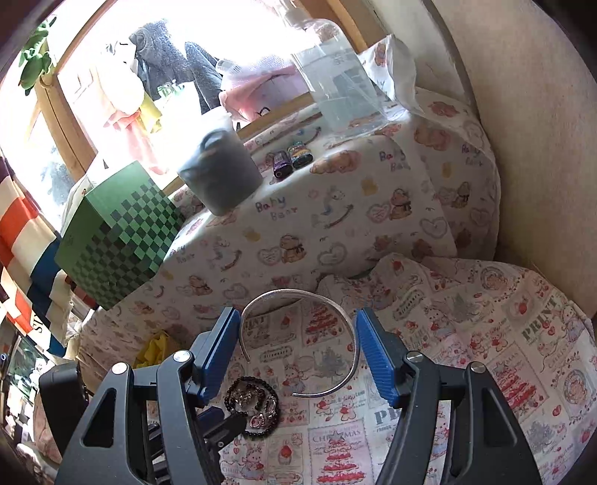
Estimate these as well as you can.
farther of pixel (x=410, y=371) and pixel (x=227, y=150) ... pixel (x=227, y=150)
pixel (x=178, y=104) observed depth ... 0.54 m
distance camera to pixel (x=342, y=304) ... 0.23 m
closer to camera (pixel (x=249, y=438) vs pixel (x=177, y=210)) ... pixel (x=249, y=438)
